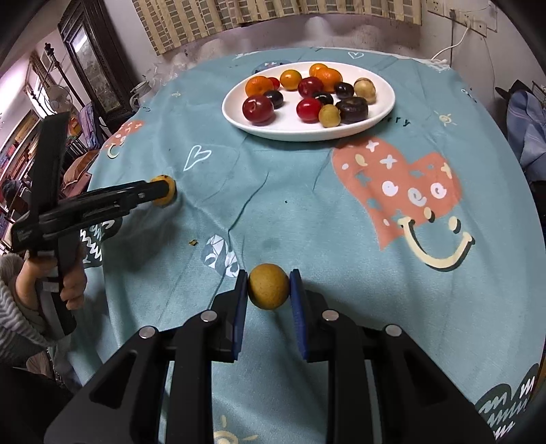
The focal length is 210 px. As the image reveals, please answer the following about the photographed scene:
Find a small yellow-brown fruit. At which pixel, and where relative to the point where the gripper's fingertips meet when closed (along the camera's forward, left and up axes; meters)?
(269, 286), offset (-0.019, 0.002, 0.003)

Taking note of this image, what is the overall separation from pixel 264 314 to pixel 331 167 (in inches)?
6.04

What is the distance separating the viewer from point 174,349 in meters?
0.060

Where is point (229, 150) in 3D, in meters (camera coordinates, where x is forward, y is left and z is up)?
(0.262, 0.054, 0.096)

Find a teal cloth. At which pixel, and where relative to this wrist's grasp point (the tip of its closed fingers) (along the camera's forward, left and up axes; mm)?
(307, 205), offset (63, -33, 53)

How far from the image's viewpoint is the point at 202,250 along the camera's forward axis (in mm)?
197

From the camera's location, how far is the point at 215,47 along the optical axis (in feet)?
2.858

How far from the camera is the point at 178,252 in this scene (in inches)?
7.93

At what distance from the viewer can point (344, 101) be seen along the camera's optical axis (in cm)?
22.3

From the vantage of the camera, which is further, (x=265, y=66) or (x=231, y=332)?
(x=265, y=66)

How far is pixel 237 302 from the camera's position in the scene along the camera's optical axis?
0.088m

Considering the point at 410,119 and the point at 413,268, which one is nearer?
the point at 413,268

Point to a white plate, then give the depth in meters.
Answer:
(382,113), 0.189 meters

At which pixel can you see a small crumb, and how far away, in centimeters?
[193,243], 20.4 centimeters

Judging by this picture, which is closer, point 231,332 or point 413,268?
point 231,332

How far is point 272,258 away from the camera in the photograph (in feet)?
0.574

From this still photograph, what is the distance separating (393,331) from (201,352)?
0.068 metres

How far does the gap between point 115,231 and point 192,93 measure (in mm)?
378

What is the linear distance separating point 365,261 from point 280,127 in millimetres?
196

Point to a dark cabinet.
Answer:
[96, 61]

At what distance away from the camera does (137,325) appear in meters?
0.162

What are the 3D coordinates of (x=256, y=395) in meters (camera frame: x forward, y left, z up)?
(0.117, 0.010, -0.127)
